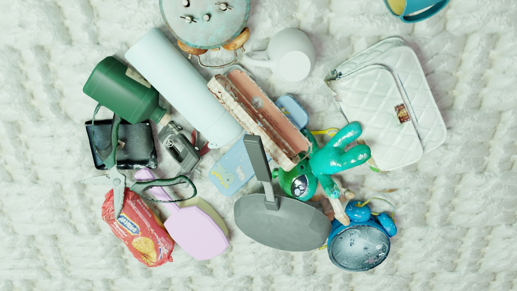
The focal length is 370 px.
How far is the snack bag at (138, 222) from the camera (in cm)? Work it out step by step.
Edge pixels: (110, 189), (170, 261)
True size ≈ 17.6 cm
Size in pixels = √((170 − 110)² + (261 − 189)²) = 94 px
Depth = focal length × true size / size in pixels = 370 × 17.6 / 94 = 69.3 cm
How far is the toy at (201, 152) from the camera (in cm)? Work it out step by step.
Edge pixels: (199, 132), (182, 187)
True size ≈ 10.2 cm
Size in pixels = √((199 − 182)² + (187 − 132)²) = 58 px
Depth = focal length × true size / size in pixels = 370 × 10.2 / 58 = 65.1 cm
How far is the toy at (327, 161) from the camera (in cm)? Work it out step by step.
Edge pixels: (283, 191), (359, 123)
True size ≈ 16.7 cm
Size in pixels = √((359 − 283)² + (191 − 123)²) = 102 px
Depth = focal length × true size / size in pixels = 370 × 16.7 / 102 = 60.6 cm
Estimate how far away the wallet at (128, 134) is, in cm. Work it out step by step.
Edge pixels: (89, 144), (154, 144)
True size ≈ 11.3 cm
Size in pixels = 154 − 89 = 65 px
Depth = focal length × true size / size in pixels = 370 × 11.3 / 65 = 64.3 cm
